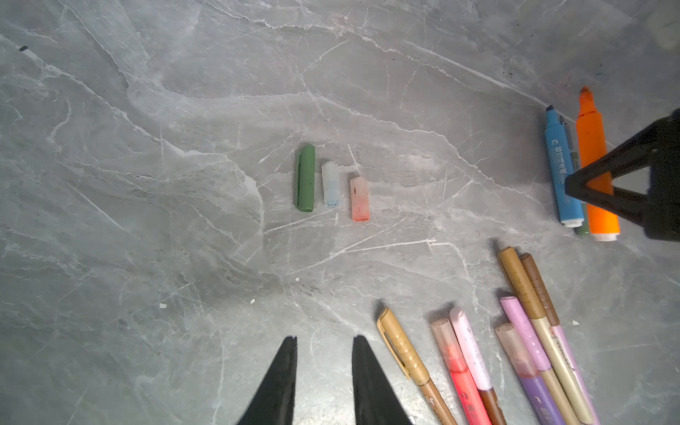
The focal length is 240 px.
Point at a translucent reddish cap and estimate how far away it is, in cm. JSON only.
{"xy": [360, 199], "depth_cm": 21.1}
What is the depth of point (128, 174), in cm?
20.9
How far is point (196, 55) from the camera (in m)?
0.240
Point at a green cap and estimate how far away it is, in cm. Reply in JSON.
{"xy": [305, 177], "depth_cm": 21.1}
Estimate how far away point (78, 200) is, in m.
0.201
